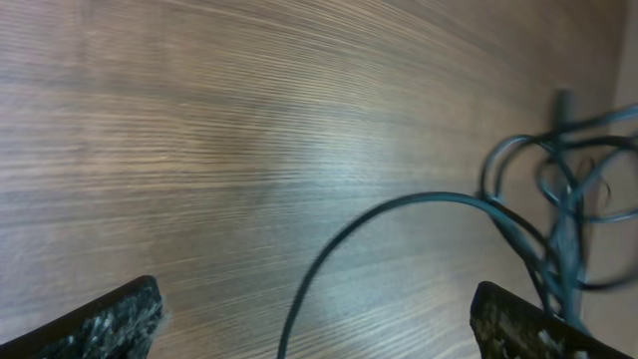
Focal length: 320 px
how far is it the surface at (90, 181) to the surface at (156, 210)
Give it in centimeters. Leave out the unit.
4
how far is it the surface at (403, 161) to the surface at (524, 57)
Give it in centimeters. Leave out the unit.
28
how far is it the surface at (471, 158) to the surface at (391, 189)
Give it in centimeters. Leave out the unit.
14
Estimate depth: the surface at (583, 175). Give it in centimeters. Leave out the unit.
65
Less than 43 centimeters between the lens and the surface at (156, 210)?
yes
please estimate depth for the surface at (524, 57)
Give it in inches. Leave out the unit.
17
